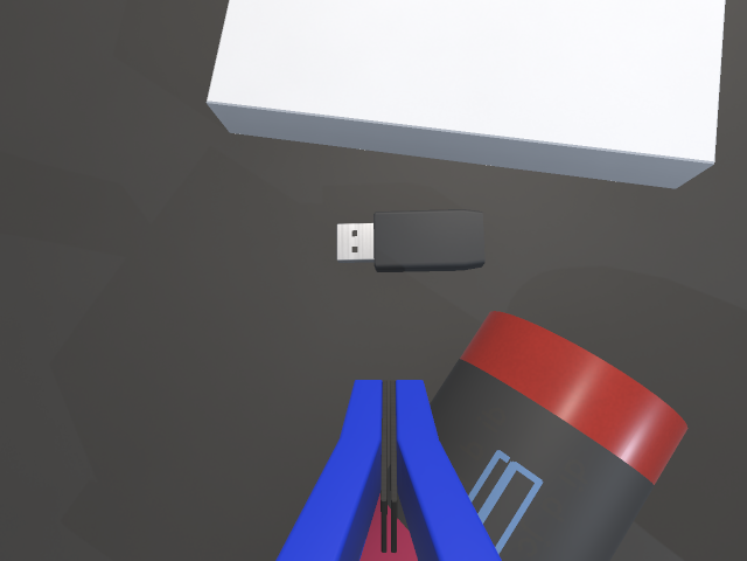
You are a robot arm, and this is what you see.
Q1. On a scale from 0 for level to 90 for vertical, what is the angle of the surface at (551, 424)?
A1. about 15°

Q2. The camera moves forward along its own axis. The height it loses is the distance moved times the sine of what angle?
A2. about 80°

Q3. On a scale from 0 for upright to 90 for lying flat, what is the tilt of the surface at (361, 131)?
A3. about 0°

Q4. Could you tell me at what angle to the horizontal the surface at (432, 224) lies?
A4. about 0°

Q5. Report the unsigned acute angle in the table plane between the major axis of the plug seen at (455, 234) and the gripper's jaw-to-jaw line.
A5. about 1°

